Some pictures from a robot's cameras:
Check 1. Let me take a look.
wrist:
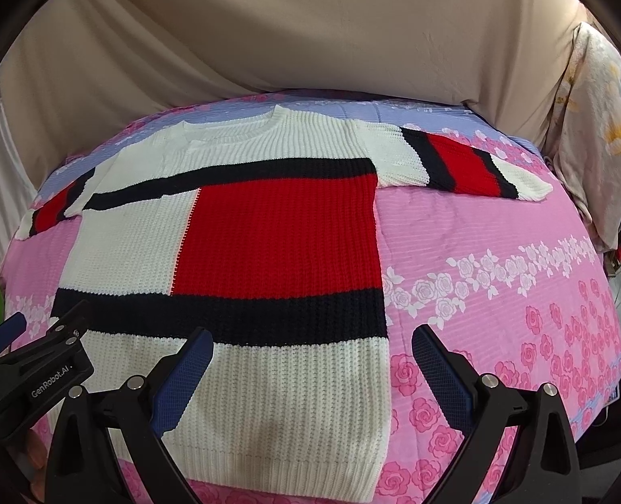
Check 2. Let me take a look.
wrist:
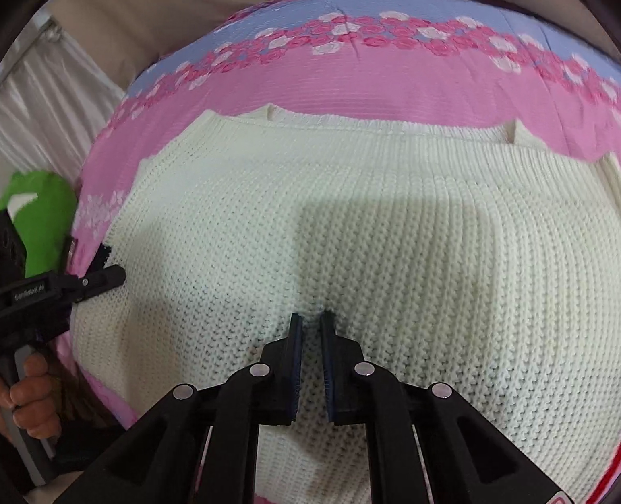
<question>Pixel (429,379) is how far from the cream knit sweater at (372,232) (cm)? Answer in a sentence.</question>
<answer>Taking depth into account, the cream knit sweater at (372,232) and pixel (429,379) are 6.8 cm apart.</answer>
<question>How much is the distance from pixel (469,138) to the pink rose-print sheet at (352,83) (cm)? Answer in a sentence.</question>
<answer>Measured point to point, pixel (469,138) and the pink rose-print sheet at (352,83) are 10.6 cm apart.</answer>
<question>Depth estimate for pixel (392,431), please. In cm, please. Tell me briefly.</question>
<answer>Pixel (392,431) appears at a camera distance of 4.7 cm.</answer>
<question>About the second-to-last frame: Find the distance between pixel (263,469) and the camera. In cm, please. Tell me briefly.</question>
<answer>Pixel (263,469) has a depth from the camera of 14.2 cm.</answer>
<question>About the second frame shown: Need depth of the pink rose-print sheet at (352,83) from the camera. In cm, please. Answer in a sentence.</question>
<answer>Along the camera's viewing axis, the pink rose-print sheet at (352,83) is 17.3 cm out.</answer>
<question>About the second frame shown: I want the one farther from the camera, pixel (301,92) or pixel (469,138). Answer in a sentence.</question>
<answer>In terms of distance to the camera, between pixel (301,92) and pixel (469,138) the larger belongs to pixel (301,92).</answer>
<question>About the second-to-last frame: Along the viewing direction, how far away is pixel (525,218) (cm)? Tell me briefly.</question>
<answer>The scene depth at pixel (525,218) is 30.2 cm.</answer>
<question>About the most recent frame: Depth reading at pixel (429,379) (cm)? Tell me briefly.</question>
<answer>The photo places pixel (429,379) at a depth of 8.2 cm.</answer>
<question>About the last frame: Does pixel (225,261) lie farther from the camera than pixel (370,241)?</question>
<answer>Yes.</answer>
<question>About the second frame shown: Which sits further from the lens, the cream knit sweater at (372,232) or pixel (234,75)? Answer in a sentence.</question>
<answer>Between pixel (234,75) and the cream knit sweater at (372,232), the one lying at greater depth is pixel (234,75).</answer>
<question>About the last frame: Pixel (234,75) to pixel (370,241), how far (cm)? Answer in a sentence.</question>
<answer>A straight line from pixel (234,75) to pixel (370,241) would be 27.3 cm long.</answer>
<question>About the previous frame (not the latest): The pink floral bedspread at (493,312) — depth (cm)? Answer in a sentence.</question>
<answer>The camera is separated from the pink floral bedspread at (493,312) by 21.8 cm.</answer>
